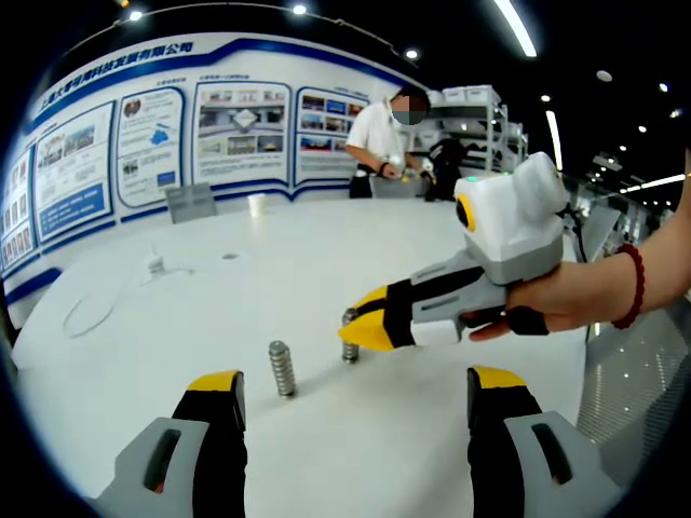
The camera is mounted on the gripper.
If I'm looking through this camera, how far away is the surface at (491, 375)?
8.3 centimeters

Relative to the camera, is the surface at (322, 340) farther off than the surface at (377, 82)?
No

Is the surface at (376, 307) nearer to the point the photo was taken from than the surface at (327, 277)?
Yes

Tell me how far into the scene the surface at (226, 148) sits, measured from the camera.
164.8 centimeters

